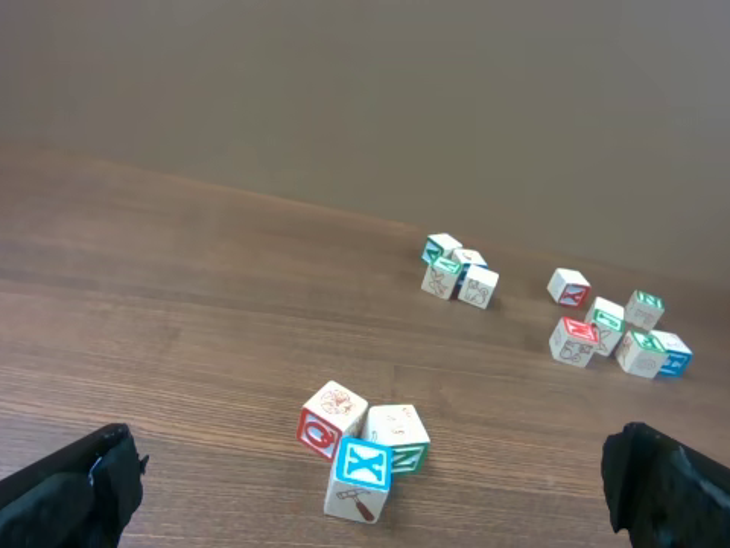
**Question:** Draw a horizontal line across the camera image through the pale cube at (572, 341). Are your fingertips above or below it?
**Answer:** The fingertips appear below the pale cube at (572, 341) in the camera image.

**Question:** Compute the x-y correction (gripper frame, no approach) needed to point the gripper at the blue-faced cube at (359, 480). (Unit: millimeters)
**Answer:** In the gripper's own frame, pointing the fingers straight at the blue-faced cube at (359, 480) calls for a shift of 10mm left and 137mm down.

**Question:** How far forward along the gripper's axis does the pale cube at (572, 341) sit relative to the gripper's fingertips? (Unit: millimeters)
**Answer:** Approx. 299mm.

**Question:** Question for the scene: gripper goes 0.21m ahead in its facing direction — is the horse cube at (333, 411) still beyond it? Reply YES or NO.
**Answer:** NO

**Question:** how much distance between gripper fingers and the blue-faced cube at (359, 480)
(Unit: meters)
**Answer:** Around 0.178m to the blue-faced cube at (359, 480).

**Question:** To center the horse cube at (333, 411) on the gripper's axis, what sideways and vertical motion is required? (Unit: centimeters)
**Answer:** To center the horse cube at (333, 411) on the tool axis, the gripper moves 2.6cm left and 13.0cm down.

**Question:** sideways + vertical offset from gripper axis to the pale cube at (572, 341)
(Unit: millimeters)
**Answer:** Aligning the claw with the pale cube at (572, 341) in gripper coordinates takes 173mm right and 175mm down.

